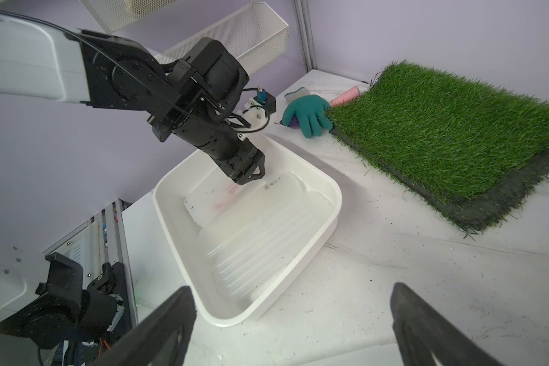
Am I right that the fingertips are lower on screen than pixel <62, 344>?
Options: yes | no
no
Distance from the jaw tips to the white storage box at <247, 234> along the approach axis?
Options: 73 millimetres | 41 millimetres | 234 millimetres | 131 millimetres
234 millimetres
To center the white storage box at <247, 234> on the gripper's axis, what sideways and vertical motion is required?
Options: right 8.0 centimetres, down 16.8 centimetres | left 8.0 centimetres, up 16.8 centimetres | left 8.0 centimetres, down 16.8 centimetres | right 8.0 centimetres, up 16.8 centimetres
left 8.0 centimetres, down 16.8 centimetres
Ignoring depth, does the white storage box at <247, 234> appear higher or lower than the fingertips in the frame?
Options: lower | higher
higher
